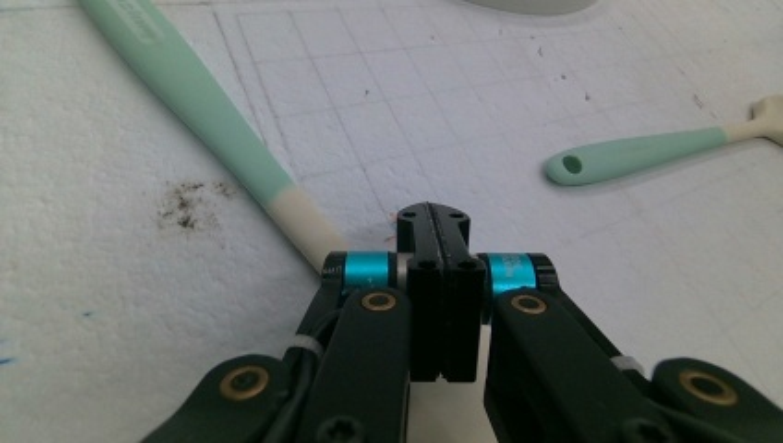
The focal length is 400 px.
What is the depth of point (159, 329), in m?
0.09
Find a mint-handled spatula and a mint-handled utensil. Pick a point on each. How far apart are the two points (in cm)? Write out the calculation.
Mint-handled spatula: at (599, 161), depth ≈ 15.1 cm
Mint-handled utensil: at (143, 35), depth ≈ 12.1 cm
Gap across the image ≈ 15.8 cm
Depth gap = 15.1 - 12.1 = 3.0 cm
Total distance = √(gap across the image² + depth gap²) = √(15.8² + 3.0²) = 16.1 cm
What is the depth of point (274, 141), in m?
0.12
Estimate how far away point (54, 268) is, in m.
0.09
